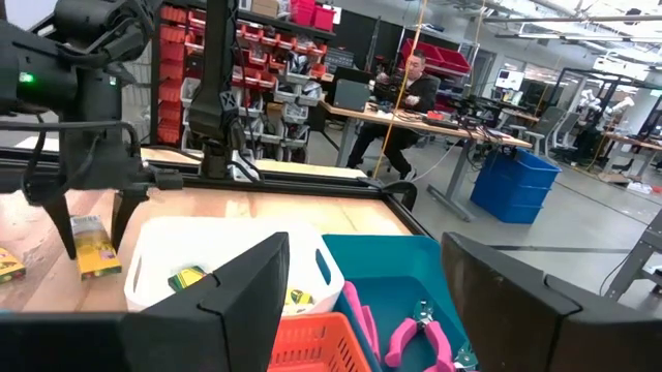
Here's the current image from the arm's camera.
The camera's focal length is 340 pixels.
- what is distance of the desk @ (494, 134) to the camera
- 9.2 ft
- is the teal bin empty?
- No, there are tools in it.
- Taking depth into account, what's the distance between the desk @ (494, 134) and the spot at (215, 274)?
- 10.2 ft
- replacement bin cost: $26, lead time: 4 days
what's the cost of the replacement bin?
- The replacement bin costs $26.
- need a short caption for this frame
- A wrist-camera view of a robot workstation with colourful bins and another gripper holding a small yellow box.
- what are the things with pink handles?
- They look like hand tools, such as pliers or cutters.
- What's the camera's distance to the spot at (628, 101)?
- 15.6 ft
